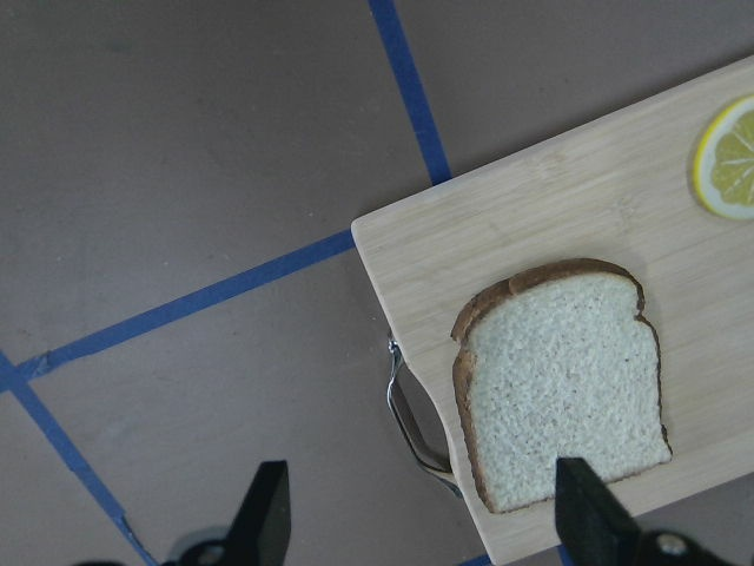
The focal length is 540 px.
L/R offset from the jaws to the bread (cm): right 7.6
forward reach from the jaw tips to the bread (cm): 11.4
